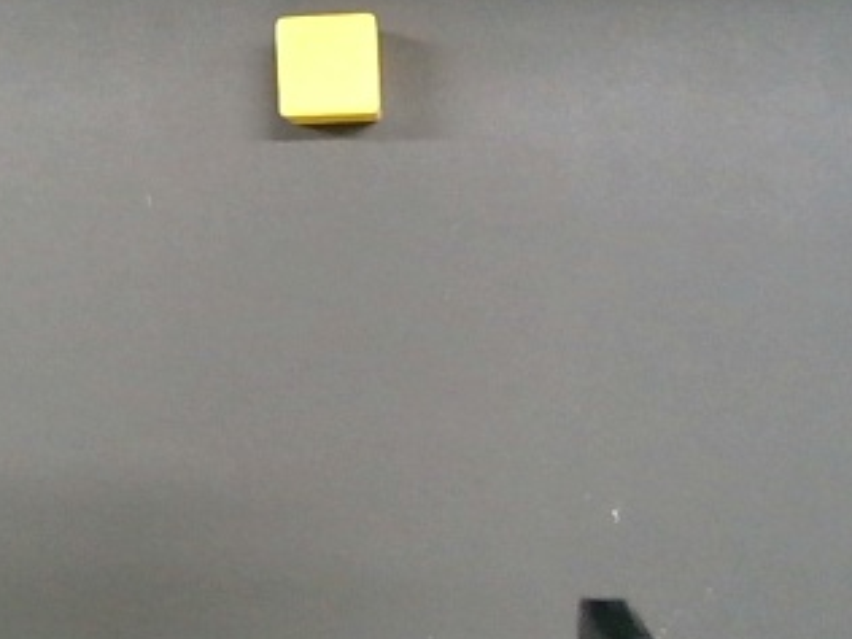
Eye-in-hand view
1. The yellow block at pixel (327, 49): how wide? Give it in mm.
Best guess: 50 mm.
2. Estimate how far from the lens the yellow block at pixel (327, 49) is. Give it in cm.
Looks like 52.2 cm.
